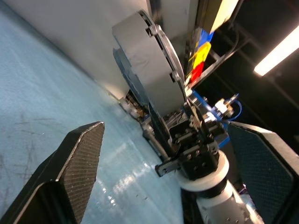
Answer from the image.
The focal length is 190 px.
The scene depth at the lid at pixel [164, 65] is 136 mm.
The scene depth at the point at [2, 99] is 175 mm.
The scene depth at the point at [42, 85] is 278 mm.
The scene depth at the point at [184, 175] is 209 mm.
